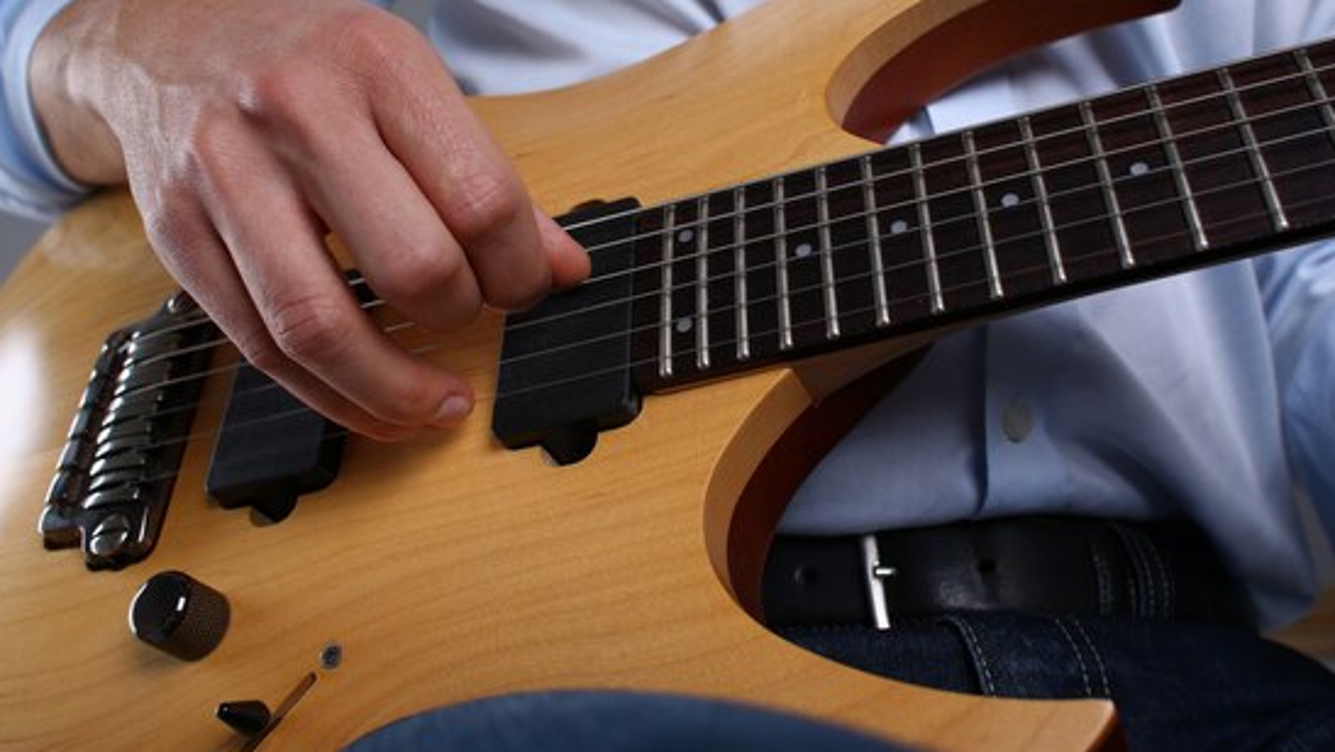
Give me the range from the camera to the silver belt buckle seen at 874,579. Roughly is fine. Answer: 60 cm
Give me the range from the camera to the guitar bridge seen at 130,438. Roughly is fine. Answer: 62 cm
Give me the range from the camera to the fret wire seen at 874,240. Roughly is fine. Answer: 55 cm
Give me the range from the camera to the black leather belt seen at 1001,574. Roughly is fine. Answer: 61 cm
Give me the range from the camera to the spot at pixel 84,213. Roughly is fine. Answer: 73 cm
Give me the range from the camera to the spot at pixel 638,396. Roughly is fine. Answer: 55 cm
